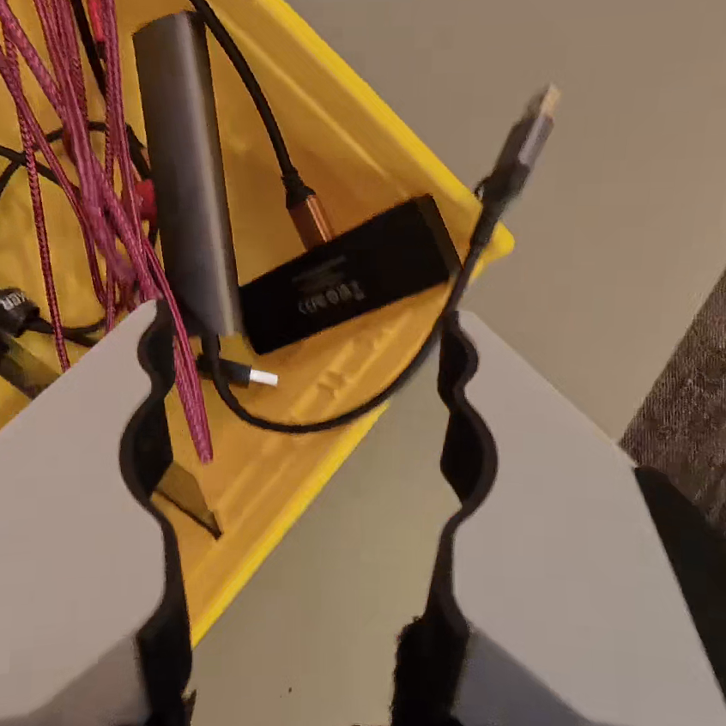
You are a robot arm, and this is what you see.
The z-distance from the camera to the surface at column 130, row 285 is 255 millimeters.
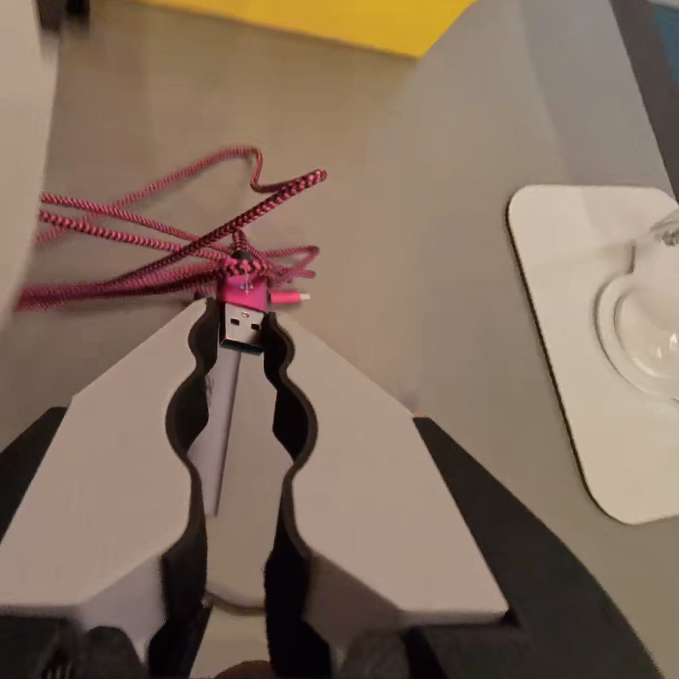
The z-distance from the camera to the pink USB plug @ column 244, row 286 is 144 millimeters.
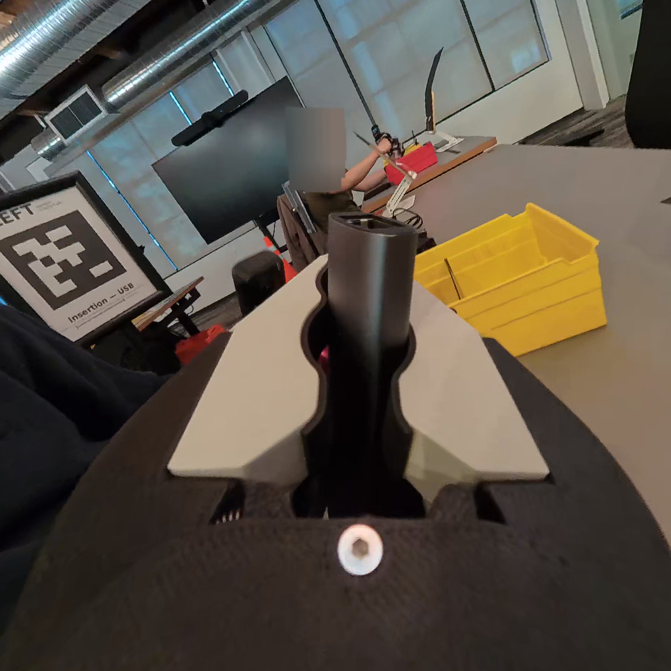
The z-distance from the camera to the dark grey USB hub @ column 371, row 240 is 80 millimeters.
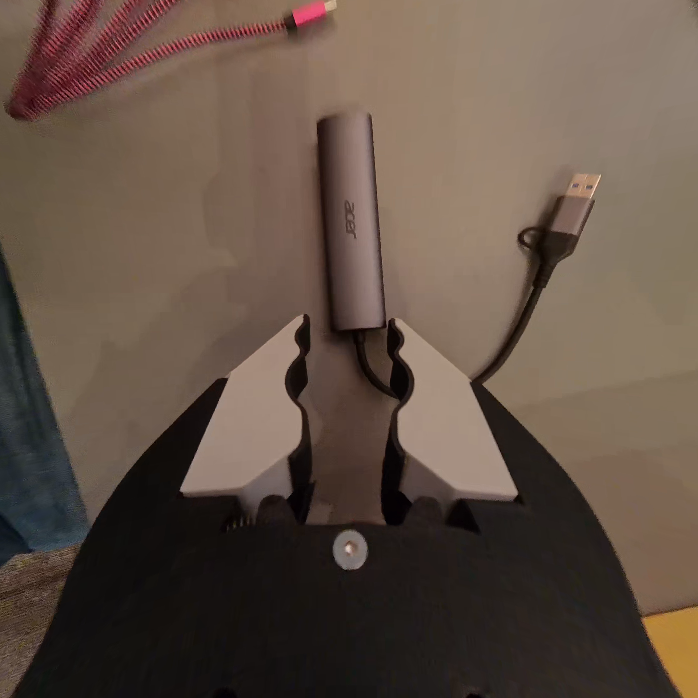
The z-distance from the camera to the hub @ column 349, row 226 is 148 millimeters.
